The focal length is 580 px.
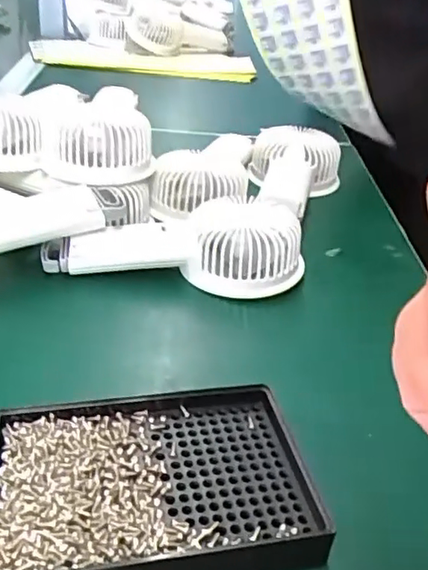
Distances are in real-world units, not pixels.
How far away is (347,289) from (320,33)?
319mm

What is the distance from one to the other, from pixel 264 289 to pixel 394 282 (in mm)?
105

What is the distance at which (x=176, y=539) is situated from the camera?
22.7cm

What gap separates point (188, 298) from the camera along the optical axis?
402 millimetres

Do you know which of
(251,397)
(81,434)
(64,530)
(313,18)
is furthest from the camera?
(313,18)

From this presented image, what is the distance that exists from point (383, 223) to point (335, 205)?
4.8 cm

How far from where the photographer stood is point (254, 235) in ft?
1.32

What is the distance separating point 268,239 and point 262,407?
5.62 inches

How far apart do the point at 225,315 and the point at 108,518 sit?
0.19m

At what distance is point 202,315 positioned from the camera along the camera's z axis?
39.1cm

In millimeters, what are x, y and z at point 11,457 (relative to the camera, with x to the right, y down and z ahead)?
(-89, 76, 245)

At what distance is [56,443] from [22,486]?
29 millimetres

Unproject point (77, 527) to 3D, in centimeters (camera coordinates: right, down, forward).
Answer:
(-5.4, 9.6, 22.1)

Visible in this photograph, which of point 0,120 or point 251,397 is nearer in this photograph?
point 251,397

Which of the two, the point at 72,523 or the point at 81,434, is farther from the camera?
the point at 81,434

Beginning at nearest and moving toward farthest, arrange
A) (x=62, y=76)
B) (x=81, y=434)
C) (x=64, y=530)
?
(x=64, y=530) → (x=81, y=434) → (x=62, y=76)

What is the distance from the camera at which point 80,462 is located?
0.822 ft

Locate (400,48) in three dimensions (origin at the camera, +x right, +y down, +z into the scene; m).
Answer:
(0.211, -0.267, 0.696)

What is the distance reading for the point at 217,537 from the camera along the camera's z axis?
0.755 feet

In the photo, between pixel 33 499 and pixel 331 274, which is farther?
pixel 331 274

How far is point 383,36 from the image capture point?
701 millimetres

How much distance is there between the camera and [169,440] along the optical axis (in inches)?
10.71

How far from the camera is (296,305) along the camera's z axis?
0.41 m
